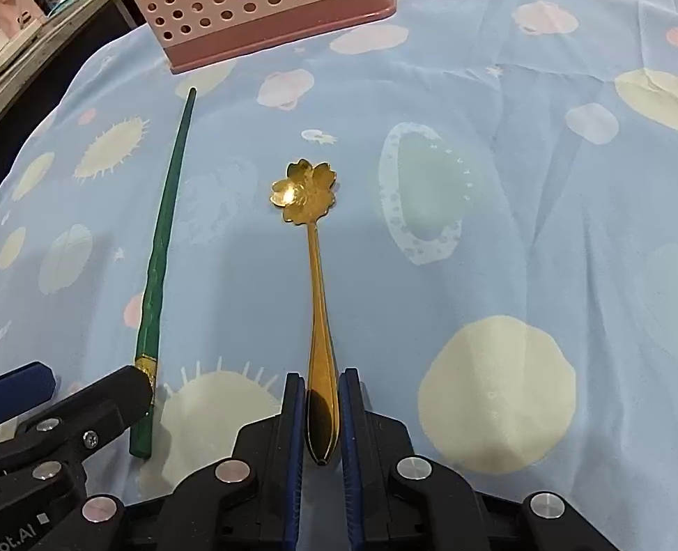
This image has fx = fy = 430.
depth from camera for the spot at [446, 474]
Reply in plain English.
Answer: The spot at [446, 474] has a depth from the camera of 3.0 in.
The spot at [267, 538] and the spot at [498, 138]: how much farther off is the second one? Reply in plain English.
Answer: Along the optical axis, the spot at [498, 138] is offset behind the spot at [267, 538] by 3.9 in.
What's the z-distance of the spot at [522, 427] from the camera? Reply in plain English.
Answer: Along the camera's viewing axis, the spot at [522, 427] is 4.2 in out.
